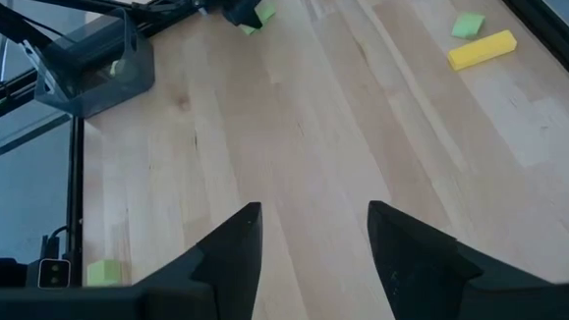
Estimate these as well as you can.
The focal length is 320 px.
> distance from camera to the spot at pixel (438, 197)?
It's about 36 cm away.
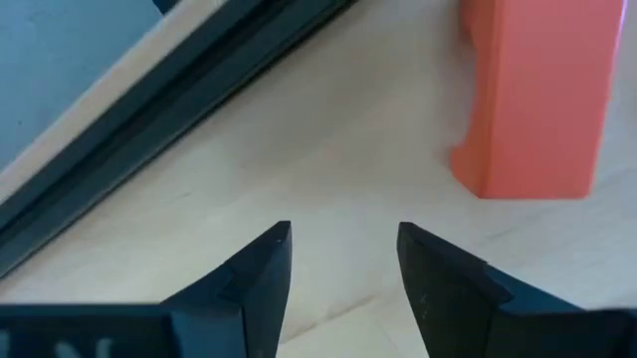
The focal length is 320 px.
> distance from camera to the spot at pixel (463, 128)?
It's about 11 cm away.
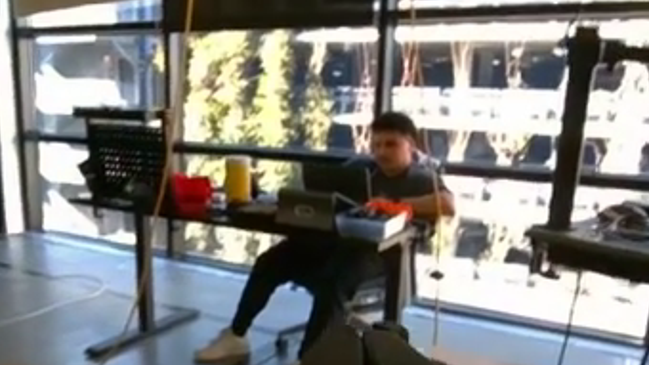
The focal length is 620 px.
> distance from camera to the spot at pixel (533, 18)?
It's about 332 cm away.
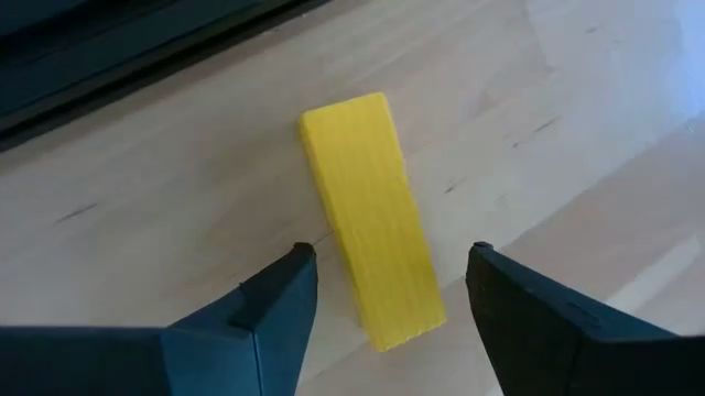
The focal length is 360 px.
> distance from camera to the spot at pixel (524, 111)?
It's about 13 cm away.
